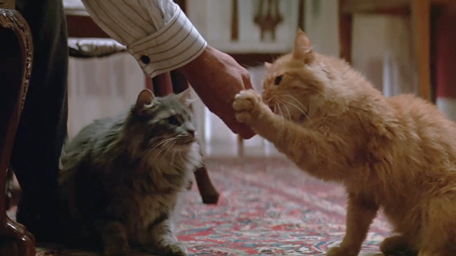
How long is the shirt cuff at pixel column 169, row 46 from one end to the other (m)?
Best guess, 0.10 m.
